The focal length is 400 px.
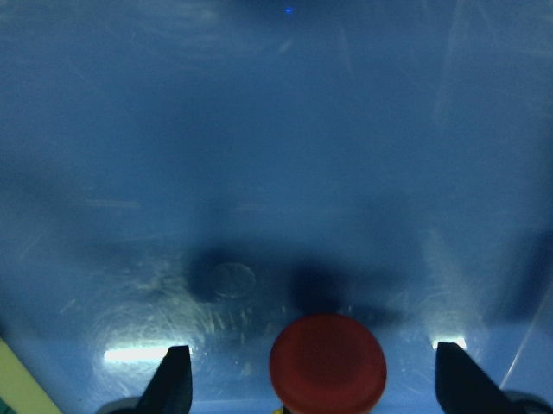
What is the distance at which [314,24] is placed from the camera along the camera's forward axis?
0.096 meters

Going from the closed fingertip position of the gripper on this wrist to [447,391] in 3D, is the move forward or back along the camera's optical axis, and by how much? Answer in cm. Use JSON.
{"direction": "back", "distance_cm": 2.5}

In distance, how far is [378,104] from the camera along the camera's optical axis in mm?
107

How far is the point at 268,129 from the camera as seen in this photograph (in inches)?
4.34

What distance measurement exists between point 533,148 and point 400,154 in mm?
38

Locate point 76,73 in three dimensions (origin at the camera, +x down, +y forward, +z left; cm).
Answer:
(-3.4, 10.1, 5.1)

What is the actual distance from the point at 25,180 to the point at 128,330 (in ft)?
0.223

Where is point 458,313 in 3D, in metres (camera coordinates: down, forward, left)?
(0.040, 0.152, -0.068)

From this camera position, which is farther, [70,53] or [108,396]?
[108,396]

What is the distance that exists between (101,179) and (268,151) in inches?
1.96

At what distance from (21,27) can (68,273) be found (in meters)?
0.079

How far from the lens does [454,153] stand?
4.55 inches

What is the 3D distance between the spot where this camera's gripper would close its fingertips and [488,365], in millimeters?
77

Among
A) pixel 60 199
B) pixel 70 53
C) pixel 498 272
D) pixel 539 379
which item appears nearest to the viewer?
pixel 70 53

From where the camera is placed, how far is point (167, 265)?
136 millimetres

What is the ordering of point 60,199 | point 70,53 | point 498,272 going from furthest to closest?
point 498,272, point 60,199, point 70,53

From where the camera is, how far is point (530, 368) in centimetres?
16.4

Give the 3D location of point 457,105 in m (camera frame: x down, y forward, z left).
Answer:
(-0.028, 0.108, -0.048)

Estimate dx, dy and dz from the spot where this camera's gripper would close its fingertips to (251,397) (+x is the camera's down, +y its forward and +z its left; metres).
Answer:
(0.027, 0.019, 0.025)

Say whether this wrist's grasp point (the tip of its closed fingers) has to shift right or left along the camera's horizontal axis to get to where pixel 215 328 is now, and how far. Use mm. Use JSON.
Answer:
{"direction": "left", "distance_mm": 37}

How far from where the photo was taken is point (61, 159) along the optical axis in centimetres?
11.4

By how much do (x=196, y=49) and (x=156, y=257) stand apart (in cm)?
6.9

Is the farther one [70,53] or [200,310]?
[200,310]

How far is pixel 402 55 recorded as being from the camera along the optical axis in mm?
100

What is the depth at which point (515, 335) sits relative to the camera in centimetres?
15.9

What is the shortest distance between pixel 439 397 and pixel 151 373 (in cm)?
11.3

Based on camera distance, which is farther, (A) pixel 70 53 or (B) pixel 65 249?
(B) pixel 65 249
